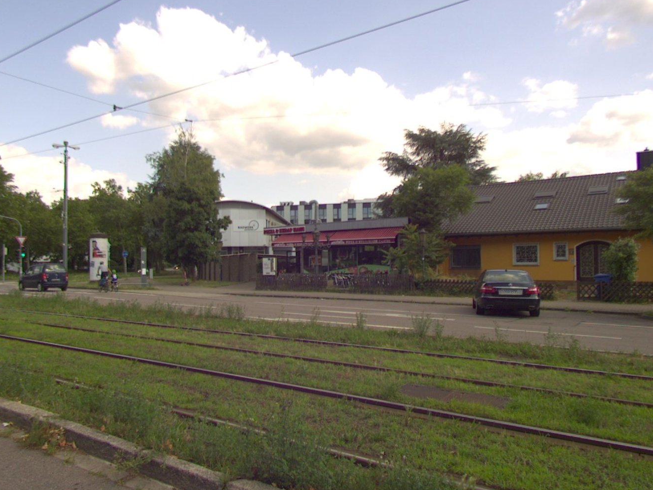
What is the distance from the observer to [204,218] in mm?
36857

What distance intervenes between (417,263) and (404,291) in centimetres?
167

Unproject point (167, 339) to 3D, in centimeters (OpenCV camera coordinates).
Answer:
(-327, 189, 994)

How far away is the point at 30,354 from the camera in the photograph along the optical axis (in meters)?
8.27

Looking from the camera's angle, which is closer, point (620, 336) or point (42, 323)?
point (620, 336)

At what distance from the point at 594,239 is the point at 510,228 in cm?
426

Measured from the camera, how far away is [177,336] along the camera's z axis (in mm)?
10555

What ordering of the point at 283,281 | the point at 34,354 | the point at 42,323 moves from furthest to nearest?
the point at 283,281
the point at 42,323
the point at 34,354

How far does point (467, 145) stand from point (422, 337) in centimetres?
5141

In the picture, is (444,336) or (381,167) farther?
(381,167)

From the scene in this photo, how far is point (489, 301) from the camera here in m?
15.1

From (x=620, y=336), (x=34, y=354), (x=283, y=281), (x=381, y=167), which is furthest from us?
(x=381, y=167)

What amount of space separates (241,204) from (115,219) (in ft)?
52.6

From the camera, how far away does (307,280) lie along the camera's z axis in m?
28.4

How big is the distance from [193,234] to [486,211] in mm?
21821

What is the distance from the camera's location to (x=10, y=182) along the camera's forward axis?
67.0 metres

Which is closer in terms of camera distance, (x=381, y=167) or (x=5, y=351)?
(x=5, y=351)

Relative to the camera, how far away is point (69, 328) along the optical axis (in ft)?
39.5

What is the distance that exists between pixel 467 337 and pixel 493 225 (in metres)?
21.5

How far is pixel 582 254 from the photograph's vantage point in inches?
1115

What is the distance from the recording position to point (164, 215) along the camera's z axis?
43878 millimetres

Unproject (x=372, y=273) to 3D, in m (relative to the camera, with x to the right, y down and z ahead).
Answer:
(2.85, 1.76, 31.63)

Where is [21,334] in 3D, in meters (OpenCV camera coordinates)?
(-7.06, 2.00, 11.01)
